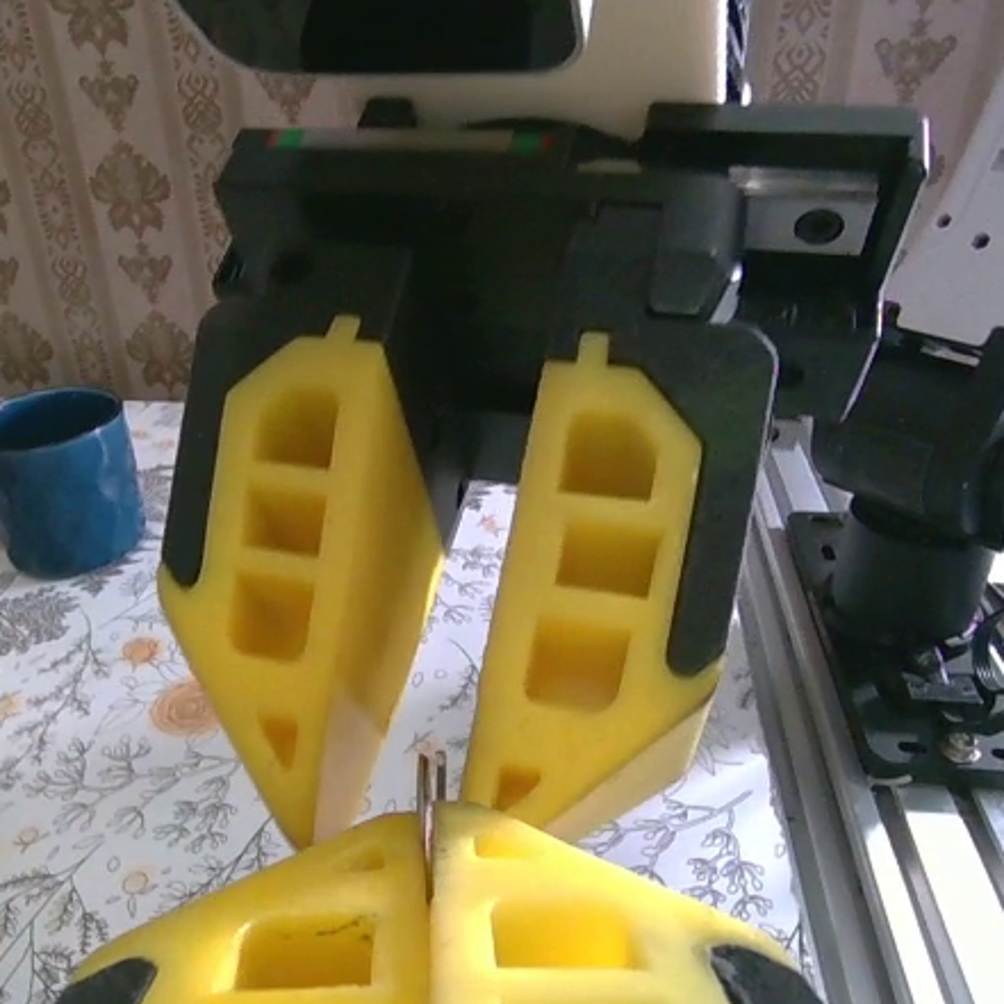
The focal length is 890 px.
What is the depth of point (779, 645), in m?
0.429
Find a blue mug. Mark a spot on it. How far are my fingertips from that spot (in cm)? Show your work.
Where the fingertips would meet: at (432, 854), depth: about 9.4 cm
Blue mug: at (51, 454), depth: about 46.3 cm
Ahead = object depth - fingertip depth = 46.3 - 9.4 = 36.9 cm
Right of the fingertips: about -19.2 cm
Down from the fingertips: about -7.4 cm
Distance = sqrt(ahead^2 + right^2 + down^2) = sqrt(36.9^2 + (-19.2)^2 + (-7.4)^2) = 42.2 cm
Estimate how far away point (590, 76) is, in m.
0.115
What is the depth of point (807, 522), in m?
0.504
